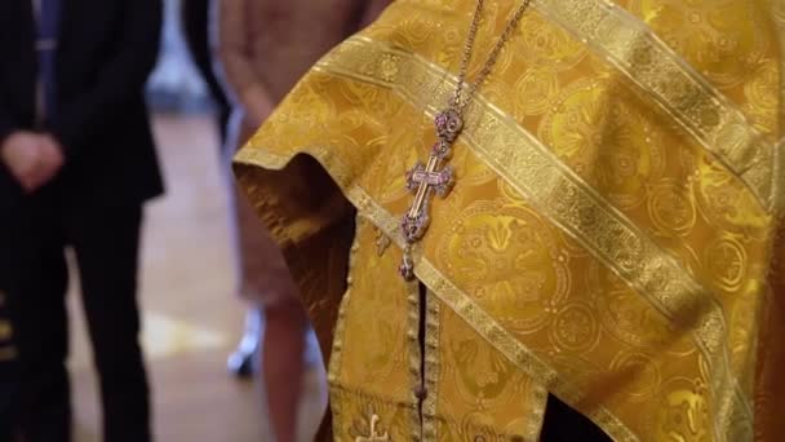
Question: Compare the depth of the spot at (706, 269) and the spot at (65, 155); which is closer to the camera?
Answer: The spot at (706, 269)

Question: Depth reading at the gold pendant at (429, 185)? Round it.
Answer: 1.5 m

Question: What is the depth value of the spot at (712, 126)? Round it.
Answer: 1.4 m

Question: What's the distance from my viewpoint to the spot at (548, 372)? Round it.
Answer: 1.4 m

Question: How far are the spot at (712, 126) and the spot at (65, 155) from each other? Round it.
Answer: 0.9 m

